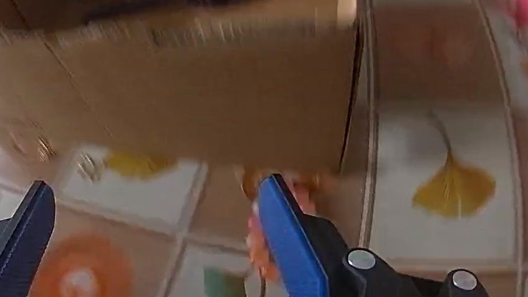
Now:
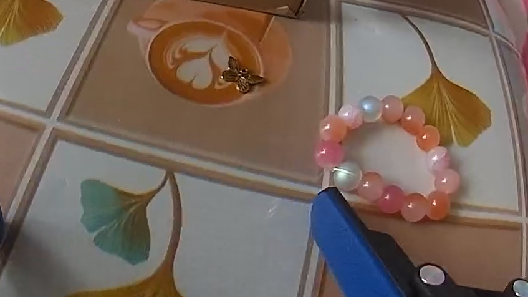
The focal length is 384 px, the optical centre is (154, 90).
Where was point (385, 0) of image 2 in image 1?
[413, 103]
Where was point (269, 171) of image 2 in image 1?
hidden
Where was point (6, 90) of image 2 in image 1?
[149, 213]
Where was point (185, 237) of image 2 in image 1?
out of view
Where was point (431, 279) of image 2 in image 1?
on the gripper
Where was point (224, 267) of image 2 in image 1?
out of view
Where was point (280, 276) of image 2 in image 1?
out of view
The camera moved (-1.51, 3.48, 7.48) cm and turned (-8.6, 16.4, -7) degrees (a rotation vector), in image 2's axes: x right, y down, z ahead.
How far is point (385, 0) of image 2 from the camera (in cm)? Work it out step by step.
Match in image 1: (413, 103)
Lens distortion: too large to triangulate
Estimated depth ≈ 15.8 cm
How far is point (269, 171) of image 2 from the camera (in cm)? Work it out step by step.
Match in image 1: hidden, so can't triangulate
Estimated depth ≈ 12.0 cm
